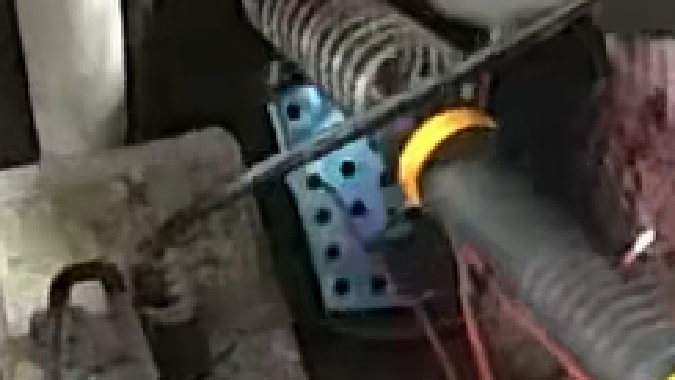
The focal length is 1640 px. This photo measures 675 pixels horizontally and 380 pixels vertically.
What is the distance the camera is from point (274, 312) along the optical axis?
423 millimetres

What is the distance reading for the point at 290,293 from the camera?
0.440m

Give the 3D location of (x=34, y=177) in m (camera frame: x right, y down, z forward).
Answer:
(-0.083, -0.003, 0.445)

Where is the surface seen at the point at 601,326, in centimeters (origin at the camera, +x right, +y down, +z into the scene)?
(4.9, 2.6, 30.8)

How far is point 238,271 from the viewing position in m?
0.426

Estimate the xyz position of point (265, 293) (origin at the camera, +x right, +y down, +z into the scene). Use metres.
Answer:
(-0.019, 0.027, 0.426)

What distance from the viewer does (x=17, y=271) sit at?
42.7 cm

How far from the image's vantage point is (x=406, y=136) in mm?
363

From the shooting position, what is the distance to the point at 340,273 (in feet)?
1.478

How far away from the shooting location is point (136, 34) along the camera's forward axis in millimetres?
443

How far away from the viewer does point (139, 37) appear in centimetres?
44.5

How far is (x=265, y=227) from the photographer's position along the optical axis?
1.438 feet
